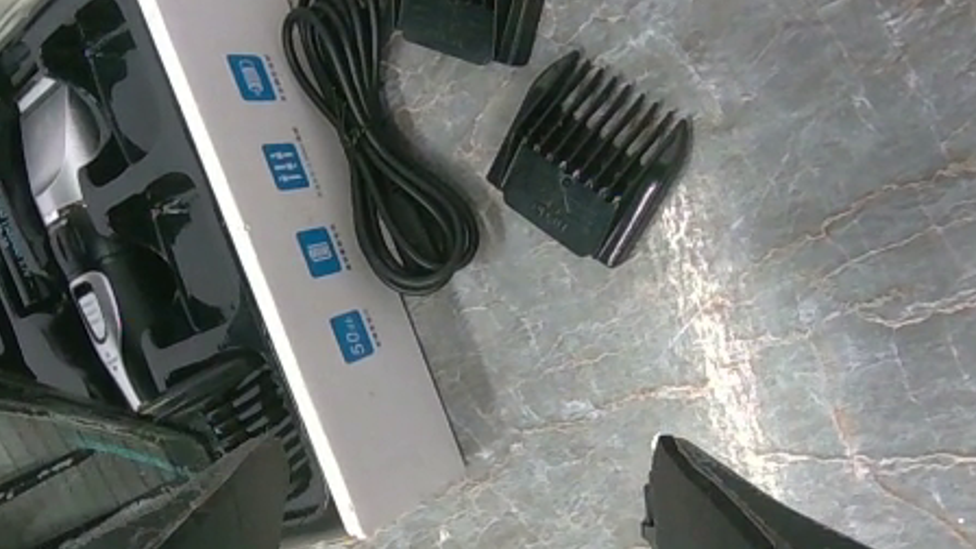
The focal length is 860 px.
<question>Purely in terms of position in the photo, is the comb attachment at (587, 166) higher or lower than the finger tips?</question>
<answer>Higher</answer>
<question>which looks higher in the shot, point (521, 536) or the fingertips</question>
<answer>The fingertips</answer>
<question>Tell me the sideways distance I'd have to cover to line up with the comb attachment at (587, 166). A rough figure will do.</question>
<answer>Right: 33 millimetres</answer>
